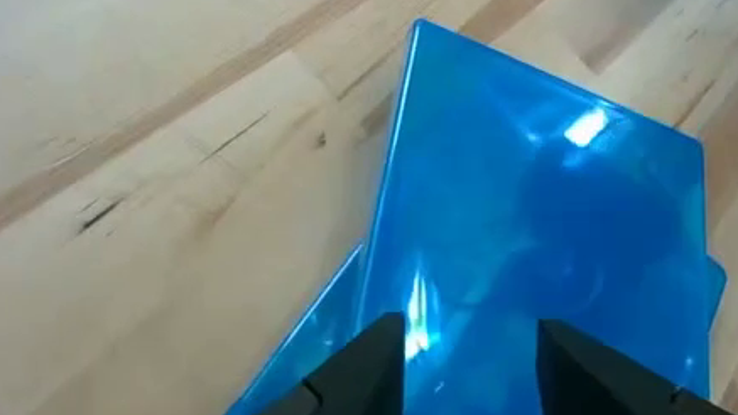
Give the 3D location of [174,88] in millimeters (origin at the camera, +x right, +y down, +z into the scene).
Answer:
(-63, -39, 190)

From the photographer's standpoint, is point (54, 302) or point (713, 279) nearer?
point (54, 302)

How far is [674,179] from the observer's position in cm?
20.7

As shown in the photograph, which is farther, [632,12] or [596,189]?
[632,12]

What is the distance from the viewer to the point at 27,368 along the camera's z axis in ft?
0.49

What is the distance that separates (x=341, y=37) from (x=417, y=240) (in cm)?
9.4

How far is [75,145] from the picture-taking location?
17.5 cm

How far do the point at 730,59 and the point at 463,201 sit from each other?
8.66 inches

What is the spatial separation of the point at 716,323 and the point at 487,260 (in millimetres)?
133

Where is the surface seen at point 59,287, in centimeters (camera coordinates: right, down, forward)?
(-8.5, 2.3, 16.0)

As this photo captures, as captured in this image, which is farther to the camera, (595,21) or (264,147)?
(595,21)

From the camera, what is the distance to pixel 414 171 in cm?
17.5

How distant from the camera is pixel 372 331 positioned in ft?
0.31

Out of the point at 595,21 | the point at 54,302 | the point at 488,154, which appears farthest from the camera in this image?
the point at 595,21

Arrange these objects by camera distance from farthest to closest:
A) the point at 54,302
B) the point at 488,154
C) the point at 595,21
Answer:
the point at 595,21 > the point at 488,154 > the point at 54,302

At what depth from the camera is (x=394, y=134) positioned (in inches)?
7.02

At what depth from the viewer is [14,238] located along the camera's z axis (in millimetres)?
161

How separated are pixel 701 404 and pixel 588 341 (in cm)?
2.3

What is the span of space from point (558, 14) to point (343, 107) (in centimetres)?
12.5

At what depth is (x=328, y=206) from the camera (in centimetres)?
19.1

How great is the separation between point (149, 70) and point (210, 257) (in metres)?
0.07

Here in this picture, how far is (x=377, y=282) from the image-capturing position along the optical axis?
0.16m

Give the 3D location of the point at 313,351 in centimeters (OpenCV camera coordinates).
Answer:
(-1.6, 4.2, 16.0)
